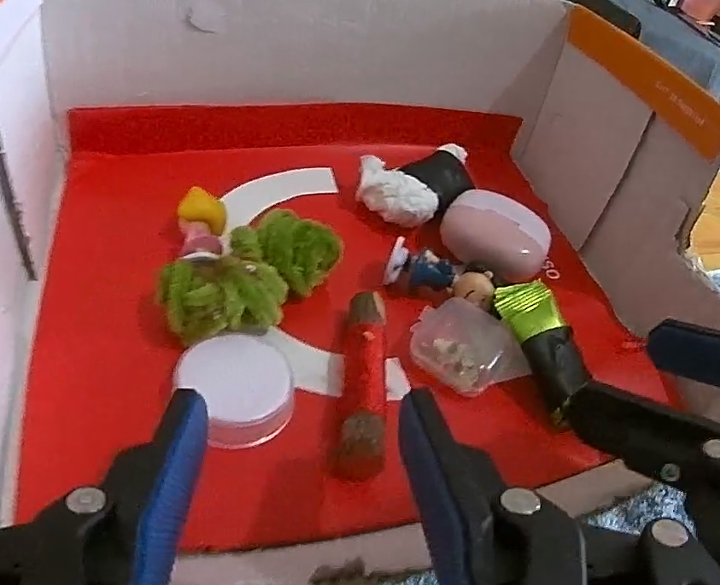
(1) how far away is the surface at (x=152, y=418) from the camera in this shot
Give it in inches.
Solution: 6.2
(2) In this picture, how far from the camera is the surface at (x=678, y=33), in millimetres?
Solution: 777
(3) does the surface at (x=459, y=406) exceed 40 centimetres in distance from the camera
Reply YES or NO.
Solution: NO
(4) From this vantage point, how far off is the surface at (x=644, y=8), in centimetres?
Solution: 83.3
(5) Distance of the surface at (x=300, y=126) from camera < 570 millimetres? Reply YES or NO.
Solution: YES
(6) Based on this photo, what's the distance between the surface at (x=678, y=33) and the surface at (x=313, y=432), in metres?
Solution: 1.027
